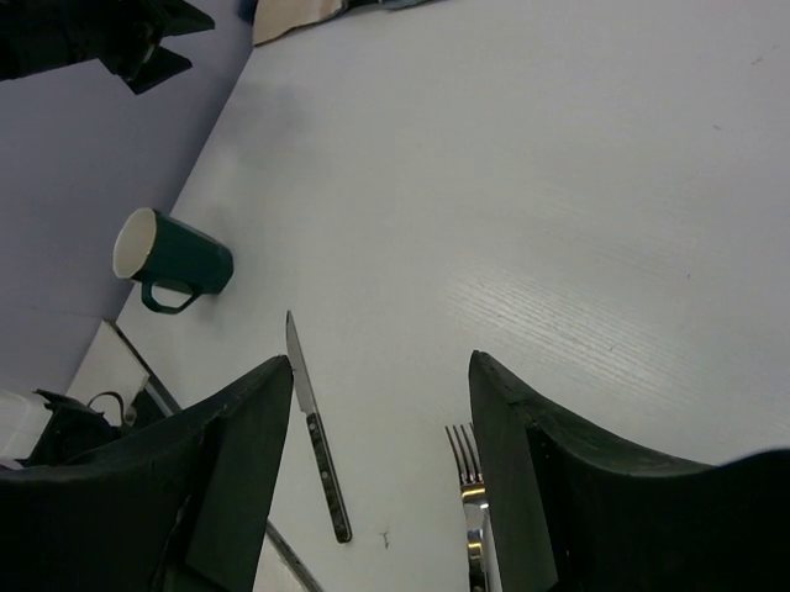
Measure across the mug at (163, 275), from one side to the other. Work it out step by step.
True size ≈ 10.0 cm
Edge pixels: (147, 306), (190, 227)
Size in pixels = √((190 − 147)² + (306 − 227)²) = 90 px
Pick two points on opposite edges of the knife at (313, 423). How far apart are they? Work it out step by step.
True size ≈ 21.6 cm
Edge pixels: (286, 325), (346, 542)
Size in pixels = √((346 − 286)² + (542 − 325)²) = 225 px
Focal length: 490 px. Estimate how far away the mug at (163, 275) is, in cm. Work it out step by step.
Depth = focal length × true size ÷ size in pixels = 490 × 10.0 ÷ 90 = 54.4 cm
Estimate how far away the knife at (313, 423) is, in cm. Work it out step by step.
Depth = focal length × true size ÷ size in pixels = 490 × 21.6 ÷ 225 = 47.0 cm
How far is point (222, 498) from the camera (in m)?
0.089
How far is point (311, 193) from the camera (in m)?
0.546
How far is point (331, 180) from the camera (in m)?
0.531
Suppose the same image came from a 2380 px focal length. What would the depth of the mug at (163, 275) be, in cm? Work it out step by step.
Depth = focal length × true size ÷ size in pixels = 2380 × 10.0 ÷ 90 = 264.4 cm
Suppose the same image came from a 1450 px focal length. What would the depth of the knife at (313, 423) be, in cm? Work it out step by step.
Depth = focal length × true size ÷ size in pixels = 1450 × 21.6 ÷ 225 = 139.2 cm
